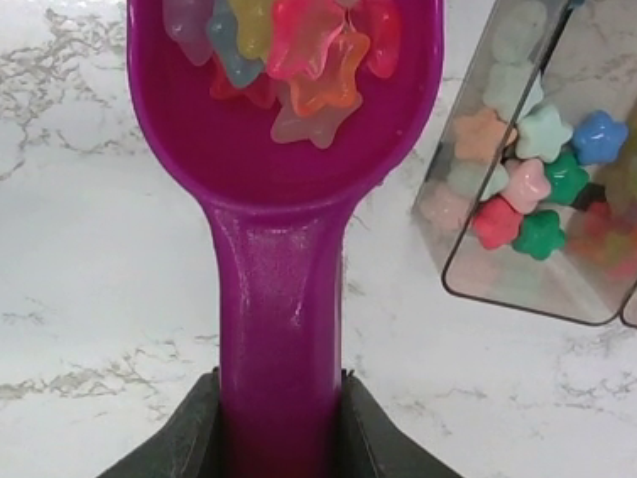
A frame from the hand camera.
more distant: the purple scoop at column 281, row 281 or the trays at column 632, row 112:
The trays.
distance from the purple scoop at column 281, row 281 to the trays at column 632, row 112:
23.6 centimetres.
depth of the spot at column 283, row 102:
11.2 centimetres.
the spot at column 504, row 453 to the spot at column 357, row 428 dist:
32.0 centimetres.
the spot at column 446, row 80 depth from viewpoint:
28.1 centimetres.
nearest to cam (the spot at column 504, row 453|the spot at column 252, row 115):
The spot at column 252, row 115.
depth of the spot at column 56, row 232:
28.9 centimetres.
